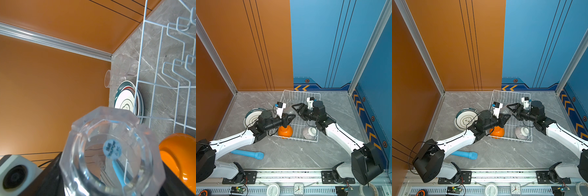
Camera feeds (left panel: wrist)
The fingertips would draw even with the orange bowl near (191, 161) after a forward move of 2 in.
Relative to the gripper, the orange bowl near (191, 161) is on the right.
